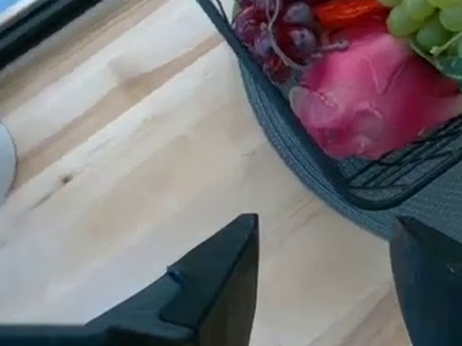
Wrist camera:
Q1. For the pink dragon fruit, what's the left/right correction for the gripper? Tell me briefly.
A1. About 41 mm to the right, I think.

Q2. How far away along the pointing direction is the pink dragon fruit from the gripper fingertips? Tell me briefly.
A2. 166 mm more.

